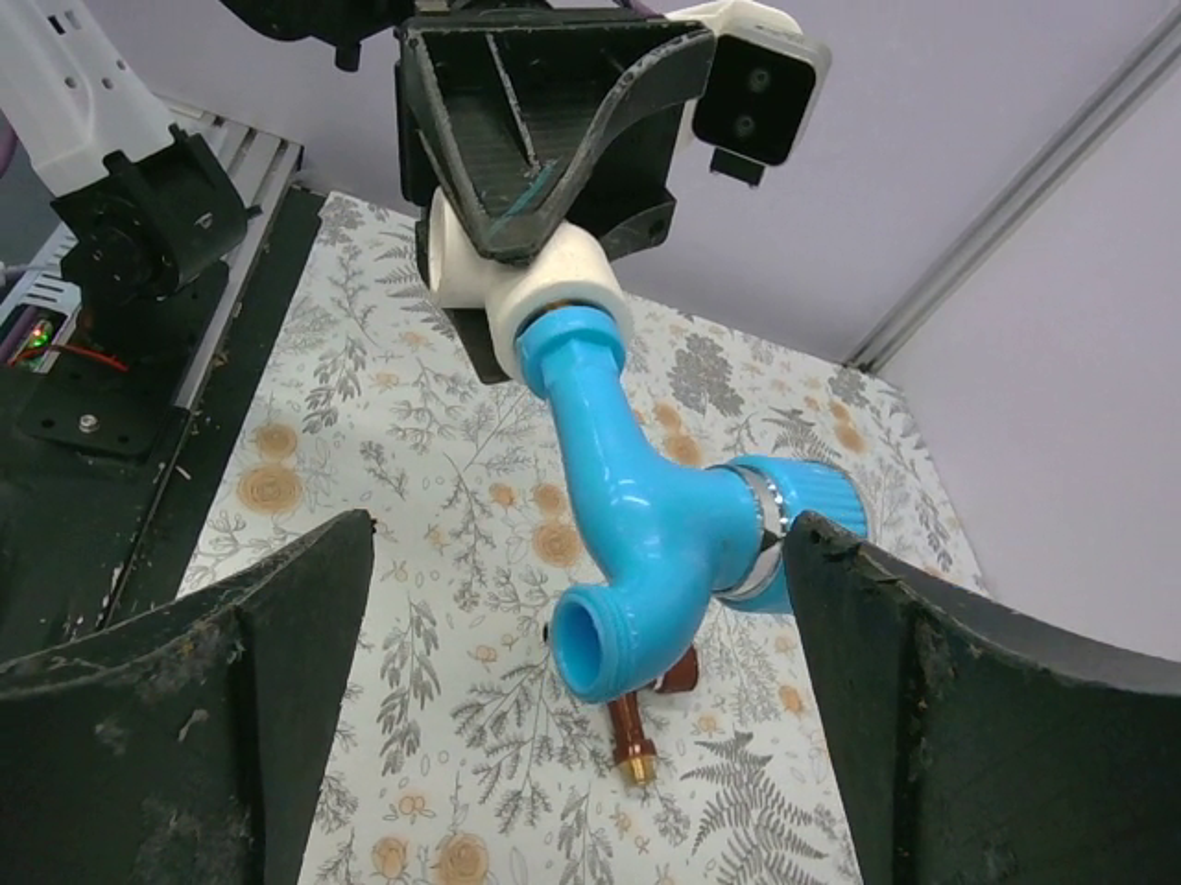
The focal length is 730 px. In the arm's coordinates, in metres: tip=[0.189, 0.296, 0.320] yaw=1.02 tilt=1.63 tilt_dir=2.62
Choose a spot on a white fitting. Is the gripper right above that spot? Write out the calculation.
White fitting: at (572, 268)
Spot straight below the gripper: (577, 530)
Offset right in the image ≈ -0.009 m
Offset up in the image ≈ 0.068 m
Image right, in the arm's axes = (cos(yaw), sin(yaw)) = (cos(1.02), sin(1.02)) = (0.523, 0.852)
Image up, in the arm's axes = (-sin(yaw), cos(yaw)) = (-0.852, 0.523)
Move = offset right × image right + offset up × image up = -0.009 × (0.523, 0.852) + 0.068 × (-0.852, 0.523) = (-0.063, 0.028) m
Goal = tip + move = (0.189, 0.296) + (-0.063, 0.028) = (0.126, 0.324) m
Length of the move = √((-0.063)² + 0.028²) = 0.069 m
Lined up (within 0.02 m)? 0.069 ≥ 0.02, so no
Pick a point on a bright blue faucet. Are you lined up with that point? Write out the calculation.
Bright blue faucet: at (678, 535)
Spot straight below the gripper: (577, 530)
Offset right in the image ≈ 0.015 m
Offset up in the image ≈ -0.006 m
Image right, in the arm's axes = (cos(yaw), sin(yaw)) = (cos(1.02), sin(1.02)) = (0.523, 0.852)
Image up, in the arm's axes = (-sin(yaw), cos(yaw)) = (-0.852, 0.523)
Move = offset right × image right + offset up × image up = 0.015 × (0.523, 0.852) + (-0.006) × (-0.852, 0.523) = (0.013, 0.010) m
Goal = tip + move = (0.189, 0.296) + (0.013, 0.010) = (0.202, 0.306) m
Length of the move = √(0.013² + 0.010²) = 0.016 m
Lined up (within 0.02 m)? 0.016 < 0.02, so yes
